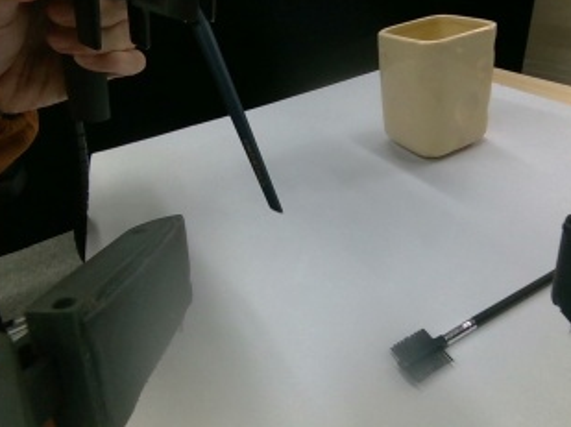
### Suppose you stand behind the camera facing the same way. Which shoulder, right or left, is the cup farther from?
Left

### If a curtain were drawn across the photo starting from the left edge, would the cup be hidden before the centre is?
No

